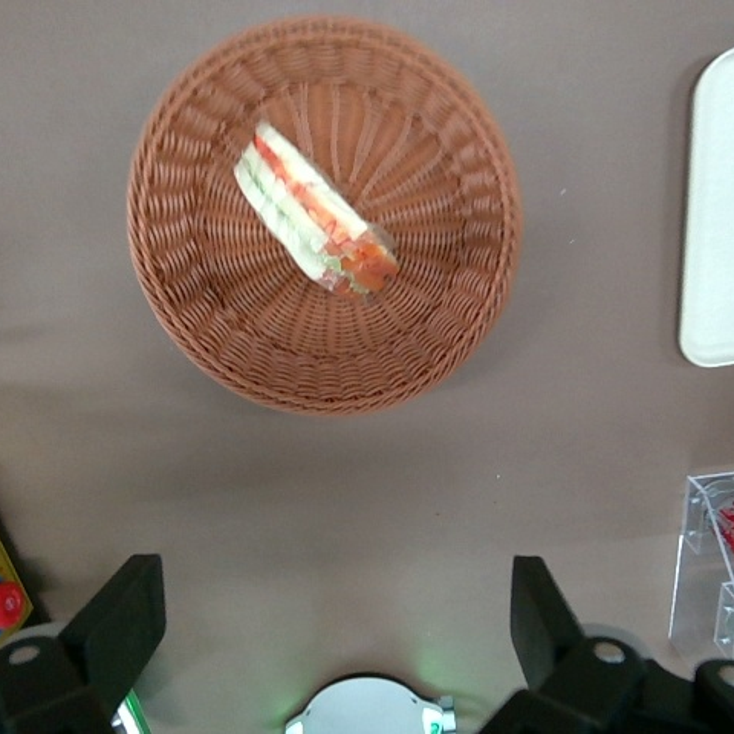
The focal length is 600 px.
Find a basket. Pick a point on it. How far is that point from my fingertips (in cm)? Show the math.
Where the fingertips would meet: at (342, 565), depth ≈ 16.3 cm
Basket: at (407, 141), depth ≈ 46.2 cm
Ahead = object depth − fingertip depth = 46.2 − 16.3 = 29.9 cm
Right of the fingertips ≈ 2.9 cm
Down from the fingertips ≈ -23.5 cm
Distance = √(ahead² + right² + down²) = √(29.9² + 2.9² + (-23.5)²) = 38.1 cm
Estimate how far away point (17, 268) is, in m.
0.495
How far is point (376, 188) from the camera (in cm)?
47.5
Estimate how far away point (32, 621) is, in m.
0.621
